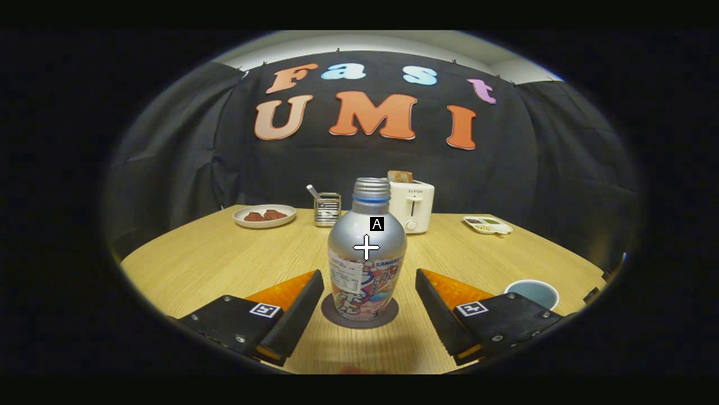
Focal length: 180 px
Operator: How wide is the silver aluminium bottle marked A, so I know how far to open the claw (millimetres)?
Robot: About 63mm.
